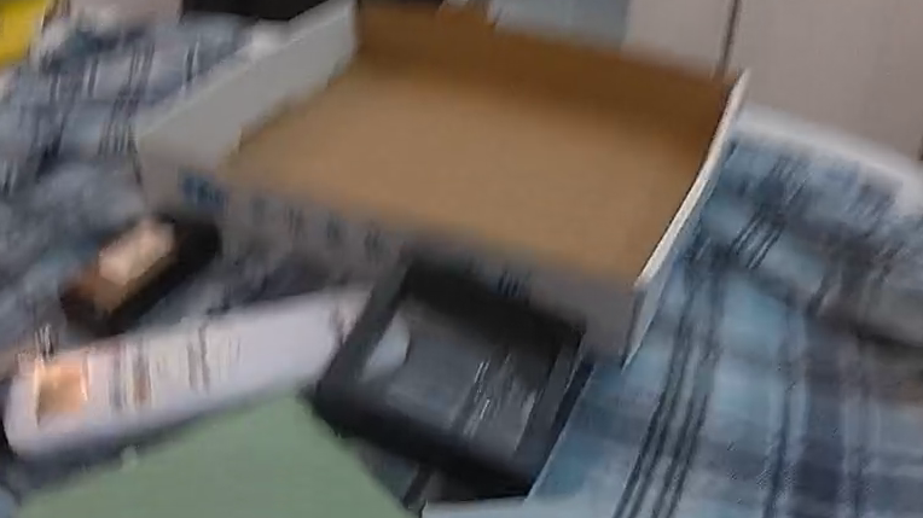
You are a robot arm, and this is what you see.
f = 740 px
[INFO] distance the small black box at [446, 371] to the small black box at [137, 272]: 14.1 cm
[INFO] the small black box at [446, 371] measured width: 7.0 cm
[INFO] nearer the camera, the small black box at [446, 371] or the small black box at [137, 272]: The small black box at [446, 371]
